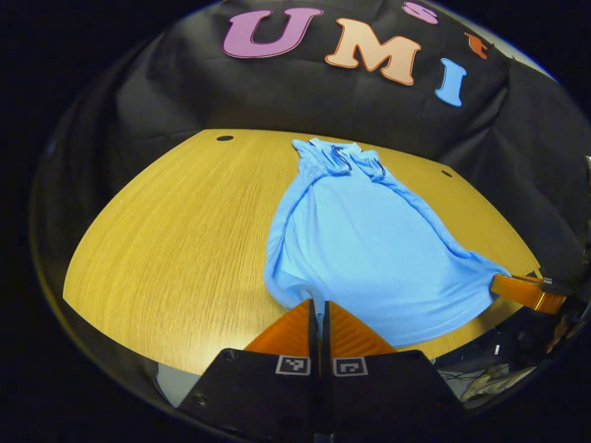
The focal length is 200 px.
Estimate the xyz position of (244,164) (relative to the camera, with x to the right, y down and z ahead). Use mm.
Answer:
(-115, -140, 405)

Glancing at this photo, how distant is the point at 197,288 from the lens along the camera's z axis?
17.9 cm

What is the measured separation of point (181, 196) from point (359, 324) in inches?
12.94

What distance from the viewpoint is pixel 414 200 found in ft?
1.10

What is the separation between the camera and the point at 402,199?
13.91 inches

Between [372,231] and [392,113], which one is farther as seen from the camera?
[392,113]

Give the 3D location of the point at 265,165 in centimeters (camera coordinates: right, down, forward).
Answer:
(-6.9, -13.7, 40.9)

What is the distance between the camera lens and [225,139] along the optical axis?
53.6 cm

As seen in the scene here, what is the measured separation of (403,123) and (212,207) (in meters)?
0.72

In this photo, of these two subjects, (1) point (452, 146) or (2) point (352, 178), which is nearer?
(2) point (352, 178)

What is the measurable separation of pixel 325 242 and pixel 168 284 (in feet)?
0.66

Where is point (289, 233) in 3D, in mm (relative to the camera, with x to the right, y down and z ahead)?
(-8, 18, 254)

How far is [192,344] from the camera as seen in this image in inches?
5.07

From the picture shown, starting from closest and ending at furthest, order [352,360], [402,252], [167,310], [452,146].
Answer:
[352,360], [167,310], [402,252], [452,146]

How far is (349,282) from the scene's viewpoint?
0.20 meters

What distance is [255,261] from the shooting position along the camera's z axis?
0.711 feet

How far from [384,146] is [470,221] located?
1.584ft

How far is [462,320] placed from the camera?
0.14m

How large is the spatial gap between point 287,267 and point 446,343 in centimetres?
21.9

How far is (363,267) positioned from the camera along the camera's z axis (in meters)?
0.22

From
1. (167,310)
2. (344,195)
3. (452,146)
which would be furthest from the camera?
(452,146)

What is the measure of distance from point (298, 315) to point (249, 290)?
8.5 centimetres

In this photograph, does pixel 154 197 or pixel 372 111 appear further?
pixel 372 111
